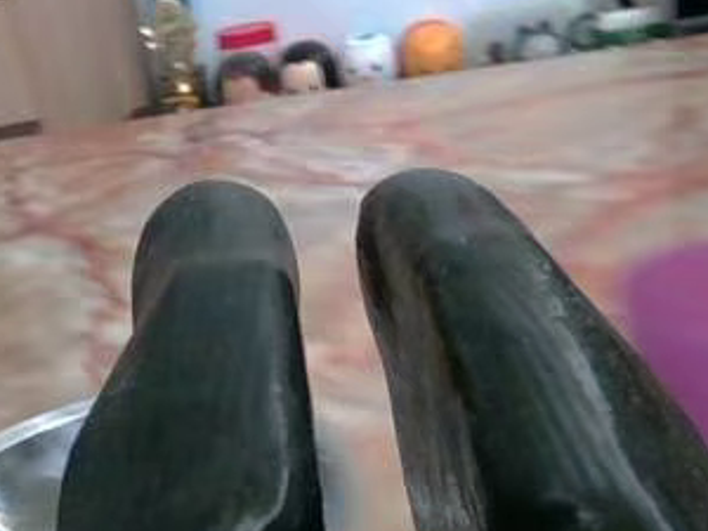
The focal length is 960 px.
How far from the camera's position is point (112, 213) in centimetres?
71.2

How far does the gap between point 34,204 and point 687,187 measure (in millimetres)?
498

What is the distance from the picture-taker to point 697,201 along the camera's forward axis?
575mm

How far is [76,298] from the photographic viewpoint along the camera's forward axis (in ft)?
1.851

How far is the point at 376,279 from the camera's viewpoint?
98mm

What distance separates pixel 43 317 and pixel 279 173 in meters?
0.257

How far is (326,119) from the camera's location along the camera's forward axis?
2.869ft

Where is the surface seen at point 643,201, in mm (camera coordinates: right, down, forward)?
(169, -38, 585)

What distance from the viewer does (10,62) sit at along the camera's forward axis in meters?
1.071

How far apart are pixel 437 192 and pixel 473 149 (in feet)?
2.130

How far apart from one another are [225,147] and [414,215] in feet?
2.510

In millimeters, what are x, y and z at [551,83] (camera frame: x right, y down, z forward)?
(178, -169, 900)

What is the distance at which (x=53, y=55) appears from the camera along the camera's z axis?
1.142 metres

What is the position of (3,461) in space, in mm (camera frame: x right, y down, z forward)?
(-123, 69, 320)

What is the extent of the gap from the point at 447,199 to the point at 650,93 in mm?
788

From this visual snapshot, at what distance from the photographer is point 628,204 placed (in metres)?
0.589

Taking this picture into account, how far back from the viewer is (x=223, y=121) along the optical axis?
0.916m
